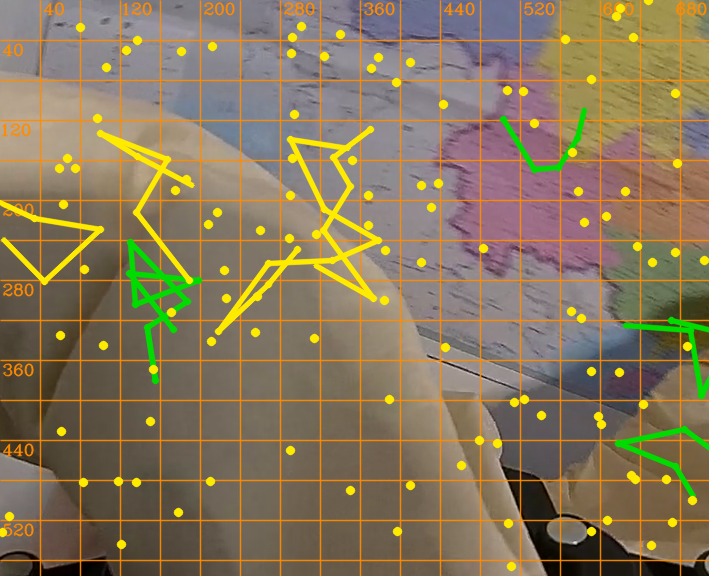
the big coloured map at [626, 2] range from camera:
0.270 m
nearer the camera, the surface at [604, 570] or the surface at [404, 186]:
the surface at [604, 570]
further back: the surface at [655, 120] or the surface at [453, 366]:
the surface at [453, 366]
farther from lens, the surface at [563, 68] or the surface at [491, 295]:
the surface at [491, 295]
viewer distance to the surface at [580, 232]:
0.311 m
